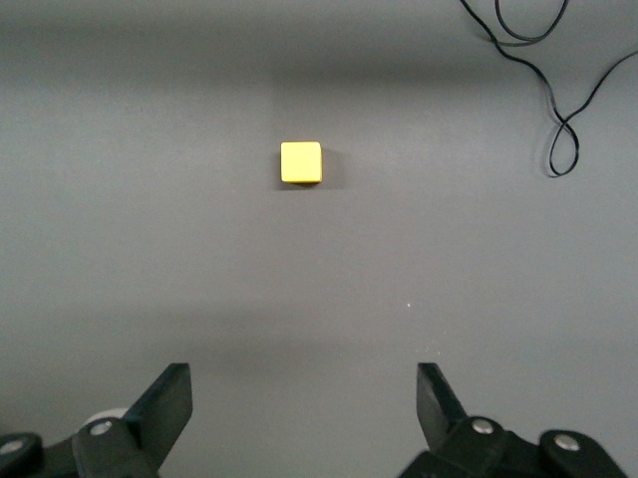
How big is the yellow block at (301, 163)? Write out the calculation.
Physical span ≈ 5.1 cm
Edges: (301, 142), (301, 182)
Span in pixels = 182 - 142 = 40 px
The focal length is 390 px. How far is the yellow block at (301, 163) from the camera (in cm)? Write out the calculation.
Distance from the camera = focal length * physical span / span in pixels = 390 * 5.1 / 40 = 49.7 cm
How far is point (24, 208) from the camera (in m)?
0.570
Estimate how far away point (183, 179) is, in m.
0.556
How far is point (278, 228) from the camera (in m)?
0.558
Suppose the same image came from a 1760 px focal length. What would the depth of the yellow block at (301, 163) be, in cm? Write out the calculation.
Distance from the camera = focal length * physical span / span in pixels = 1760 * 5.1 / 40 = 224.4 cm
